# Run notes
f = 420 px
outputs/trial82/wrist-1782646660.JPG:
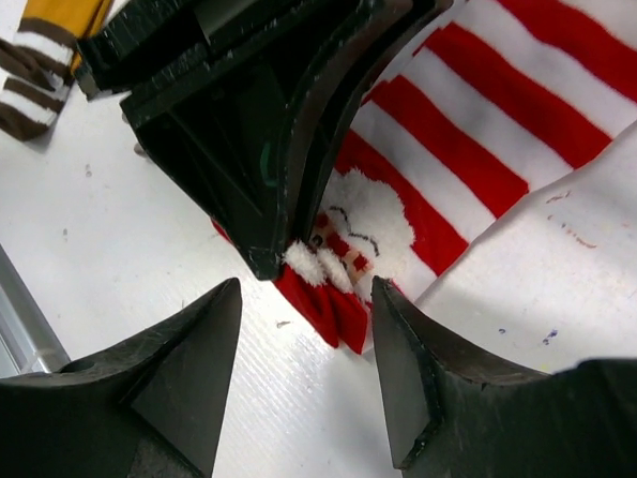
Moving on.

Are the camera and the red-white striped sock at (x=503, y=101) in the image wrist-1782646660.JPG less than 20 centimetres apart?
Yes
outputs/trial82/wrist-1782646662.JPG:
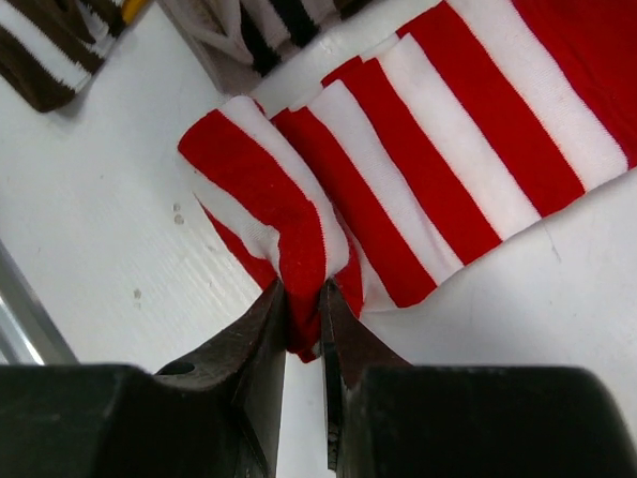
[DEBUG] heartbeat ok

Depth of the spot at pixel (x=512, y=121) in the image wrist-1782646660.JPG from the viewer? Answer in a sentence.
It's 15.8 centimetres away.
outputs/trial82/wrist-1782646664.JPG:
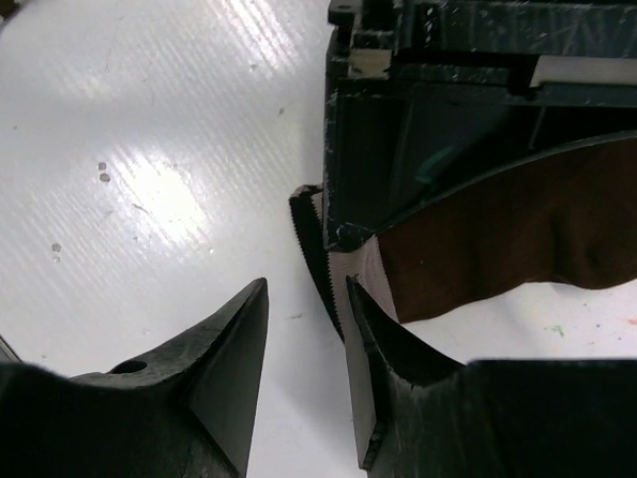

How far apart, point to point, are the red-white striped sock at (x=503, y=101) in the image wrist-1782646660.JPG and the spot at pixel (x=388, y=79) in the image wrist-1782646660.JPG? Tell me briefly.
Around 5.0 centimetres, point to point.
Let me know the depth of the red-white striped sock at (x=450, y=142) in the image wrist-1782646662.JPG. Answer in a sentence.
It's 15.1 centimetres away.
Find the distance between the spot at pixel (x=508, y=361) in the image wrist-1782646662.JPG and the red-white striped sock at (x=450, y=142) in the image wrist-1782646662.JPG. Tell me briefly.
Roughly 8.1 centimetres in a straight line.
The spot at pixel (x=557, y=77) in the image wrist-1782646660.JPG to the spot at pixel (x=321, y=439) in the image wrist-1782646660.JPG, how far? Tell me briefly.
17.1 centimetres
